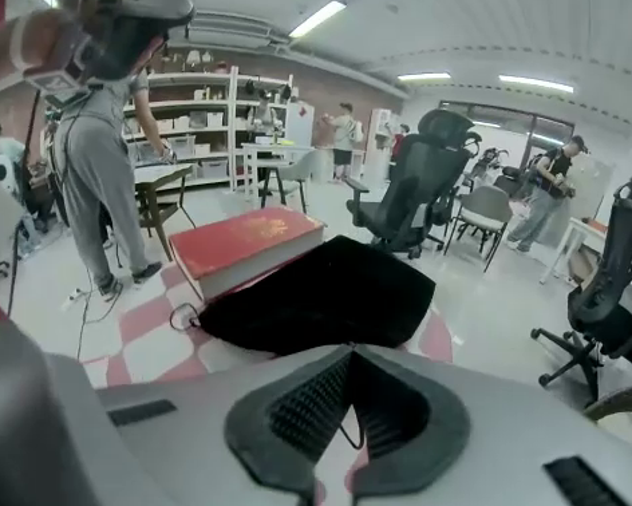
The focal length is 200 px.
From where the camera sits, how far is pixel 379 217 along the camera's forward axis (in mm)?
1135

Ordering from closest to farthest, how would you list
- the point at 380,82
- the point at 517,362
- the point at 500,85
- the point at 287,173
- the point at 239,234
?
the point at 239,234
the point at 517,362
the point at 287,173
the point at 500,85
the point at 380,82

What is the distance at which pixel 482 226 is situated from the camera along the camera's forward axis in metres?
1.44

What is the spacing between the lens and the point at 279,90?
3.28 m

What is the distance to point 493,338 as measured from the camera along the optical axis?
35.14 inches

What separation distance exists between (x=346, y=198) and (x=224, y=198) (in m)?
1.92

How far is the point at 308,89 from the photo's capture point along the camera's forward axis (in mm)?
3669

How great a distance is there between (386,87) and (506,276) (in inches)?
202.96

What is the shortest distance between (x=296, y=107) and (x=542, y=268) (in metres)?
4.73

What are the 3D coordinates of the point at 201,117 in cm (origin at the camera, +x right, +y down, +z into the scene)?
(-189.8, -209.6, 271.1)

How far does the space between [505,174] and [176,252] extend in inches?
140.62

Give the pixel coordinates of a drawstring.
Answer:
(347, 431)

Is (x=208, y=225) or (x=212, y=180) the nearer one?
(x=208, y=225)

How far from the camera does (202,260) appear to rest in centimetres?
30.2

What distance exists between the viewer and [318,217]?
2.44m

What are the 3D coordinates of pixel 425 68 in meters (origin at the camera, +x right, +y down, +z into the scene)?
(2.098, -3.916, 2.889)

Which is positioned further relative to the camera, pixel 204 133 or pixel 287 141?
pixel 204 133

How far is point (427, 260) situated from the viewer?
1675 mm
